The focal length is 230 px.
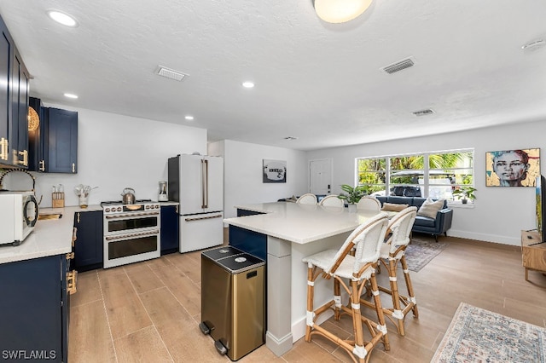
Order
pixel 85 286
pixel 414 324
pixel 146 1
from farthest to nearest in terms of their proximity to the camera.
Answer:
1. pixel 85 286
2. pixel 414 324
3. pixel 146 1

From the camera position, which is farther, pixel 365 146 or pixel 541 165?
pixel 365 146

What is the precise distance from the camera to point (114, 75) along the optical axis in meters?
2.56

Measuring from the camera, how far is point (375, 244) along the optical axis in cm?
166

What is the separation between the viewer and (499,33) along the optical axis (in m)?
1.80

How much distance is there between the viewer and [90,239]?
3.31 meters

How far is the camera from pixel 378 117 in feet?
13.6

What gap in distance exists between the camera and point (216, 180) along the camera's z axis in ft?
15.0

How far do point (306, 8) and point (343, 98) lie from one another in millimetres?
1860

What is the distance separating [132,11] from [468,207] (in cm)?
683

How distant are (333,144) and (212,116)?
4302 mm

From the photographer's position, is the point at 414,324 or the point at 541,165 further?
the point at 541,165

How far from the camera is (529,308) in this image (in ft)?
7.86

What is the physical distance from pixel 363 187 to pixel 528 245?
7.67 ft

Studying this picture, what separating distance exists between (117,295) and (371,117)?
4.59m

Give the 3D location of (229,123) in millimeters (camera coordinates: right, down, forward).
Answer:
(-892, -1169, 4684)

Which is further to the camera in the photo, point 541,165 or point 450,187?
point 450,187

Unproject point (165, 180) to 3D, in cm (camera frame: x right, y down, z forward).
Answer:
(-214, -3, 457)

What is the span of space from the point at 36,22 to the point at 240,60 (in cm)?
152

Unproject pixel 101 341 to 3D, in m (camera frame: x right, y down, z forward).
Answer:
(-1.43, 1.33, 1.91)

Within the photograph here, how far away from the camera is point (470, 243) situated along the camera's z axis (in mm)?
4949

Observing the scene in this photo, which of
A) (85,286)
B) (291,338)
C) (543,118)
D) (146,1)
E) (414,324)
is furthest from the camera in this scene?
(543,118)

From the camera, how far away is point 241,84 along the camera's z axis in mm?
2797
